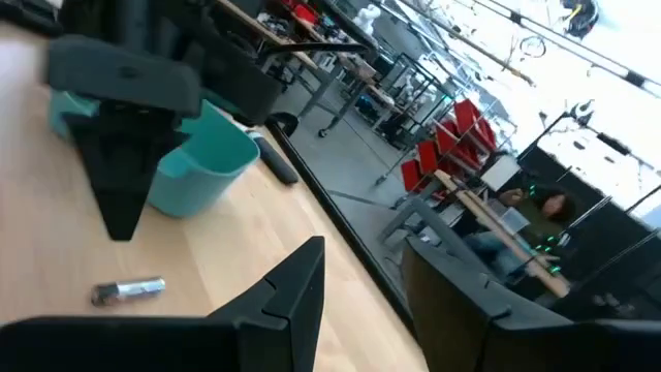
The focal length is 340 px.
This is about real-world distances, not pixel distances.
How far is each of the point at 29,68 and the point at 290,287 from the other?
492 mm

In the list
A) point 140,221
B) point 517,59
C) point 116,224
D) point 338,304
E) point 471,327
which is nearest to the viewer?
point 471,327

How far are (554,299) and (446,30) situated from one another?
401.1 centimetres

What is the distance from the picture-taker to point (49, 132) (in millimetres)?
332

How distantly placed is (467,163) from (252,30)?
2757 millimetres

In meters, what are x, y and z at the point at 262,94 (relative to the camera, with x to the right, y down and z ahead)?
(-0.049, -0.066, 0.233)

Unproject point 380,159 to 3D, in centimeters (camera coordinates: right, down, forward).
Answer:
(72.7, -43.4, 509.2)

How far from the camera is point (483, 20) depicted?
463.5 cm

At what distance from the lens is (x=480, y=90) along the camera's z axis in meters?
4.671

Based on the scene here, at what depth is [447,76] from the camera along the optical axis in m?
4.971

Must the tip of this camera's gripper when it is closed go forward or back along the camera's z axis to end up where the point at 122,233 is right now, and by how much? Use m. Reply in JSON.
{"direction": "forward", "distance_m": 0.089}

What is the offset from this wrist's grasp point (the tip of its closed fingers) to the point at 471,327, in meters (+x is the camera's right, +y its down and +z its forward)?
(0.015, 0.008, -0.047)

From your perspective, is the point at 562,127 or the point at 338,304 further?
the point at 562,127

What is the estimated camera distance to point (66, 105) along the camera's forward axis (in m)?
0.313

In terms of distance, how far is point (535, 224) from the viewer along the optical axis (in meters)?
2.946

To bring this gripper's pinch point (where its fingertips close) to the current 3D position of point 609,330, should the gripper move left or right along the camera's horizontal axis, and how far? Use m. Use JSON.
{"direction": "right", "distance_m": 0.019}

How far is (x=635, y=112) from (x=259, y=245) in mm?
4490

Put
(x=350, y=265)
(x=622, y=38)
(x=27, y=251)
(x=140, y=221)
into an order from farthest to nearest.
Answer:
(x=622, y=38)
(x=350, y=265)
(x=140, y=221)
(x=27, y=251)

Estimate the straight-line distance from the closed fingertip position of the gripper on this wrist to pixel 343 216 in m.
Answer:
0.512

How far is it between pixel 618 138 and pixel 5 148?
14.964 feet

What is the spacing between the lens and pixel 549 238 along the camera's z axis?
2856 millimetres

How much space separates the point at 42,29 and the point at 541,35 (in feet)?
15.841

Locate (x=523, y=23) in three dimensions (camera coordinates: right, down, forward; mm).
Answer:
(2333, -2022, 4053)

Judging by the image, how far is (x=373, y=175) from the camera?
462.7 cm

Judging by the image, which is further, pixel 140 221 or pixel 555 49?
pixel 555 49

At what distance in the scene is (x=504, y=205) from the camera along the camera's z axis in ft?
8.866

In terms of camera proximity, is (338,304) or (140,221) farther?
(338,304)
